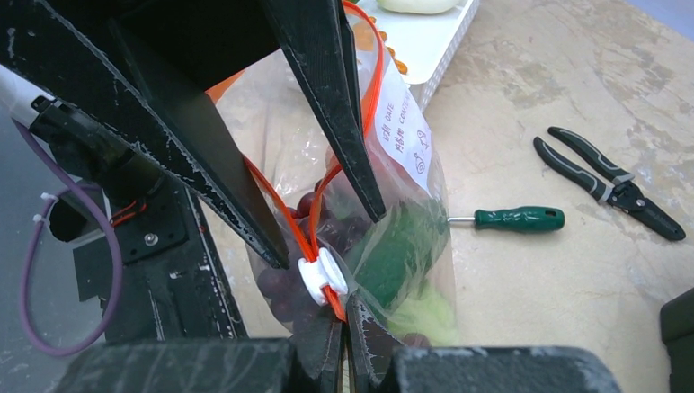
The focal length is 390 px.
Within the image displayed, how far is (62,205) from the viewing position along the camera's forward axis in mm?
449

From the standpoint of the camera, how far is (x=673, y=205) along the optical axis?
0.410 meters

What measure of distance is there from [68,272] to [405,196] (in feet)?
1.297

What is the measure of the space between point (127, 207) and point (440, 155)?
36.6cm

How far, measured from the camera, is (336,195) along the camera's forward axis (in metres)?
0.151

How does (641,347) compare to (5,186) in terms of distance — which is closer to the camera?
(641,347)

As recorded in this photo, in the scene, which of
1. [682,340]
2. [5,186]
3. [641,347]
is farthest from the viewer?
[5,186]

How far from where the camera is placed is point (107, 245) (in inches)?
16.37

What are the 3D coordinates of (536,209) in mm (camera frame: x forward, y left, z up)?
(390, -191, -13)

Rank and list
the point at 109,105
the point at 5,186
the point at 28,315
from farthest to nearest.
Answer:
the point at 5,186
the point at 28,315
the point at 109,105

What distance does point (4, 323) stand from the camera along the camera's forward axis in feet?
1.247

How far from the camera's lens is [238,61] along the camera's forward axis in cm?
14.8

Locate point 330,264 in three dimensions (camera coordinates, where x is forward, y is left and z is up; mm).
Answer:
(117, 5, -20)

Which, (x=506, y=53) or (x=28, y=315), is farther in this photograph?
(x=506, y=53)

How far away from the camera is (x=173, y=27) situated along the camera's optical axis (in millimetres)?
121

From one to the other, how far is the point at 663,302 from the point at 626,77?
0.315 meters

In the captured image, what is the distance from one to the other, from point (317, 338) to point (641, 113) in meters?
0.559

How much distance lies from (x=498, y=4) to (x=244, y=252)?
21.56 inches

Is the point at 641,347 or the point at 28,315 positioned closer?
the point at 641,347

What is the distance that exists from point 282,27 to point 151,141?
0.046 meters

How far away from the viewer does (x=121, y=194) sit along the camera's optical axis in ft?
1.399

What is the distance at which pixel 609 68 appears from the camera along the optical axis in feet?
1.733

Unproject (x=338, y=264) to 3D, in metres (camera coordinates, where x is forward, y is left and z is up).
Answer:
(0.121, 0.003, -0.021)
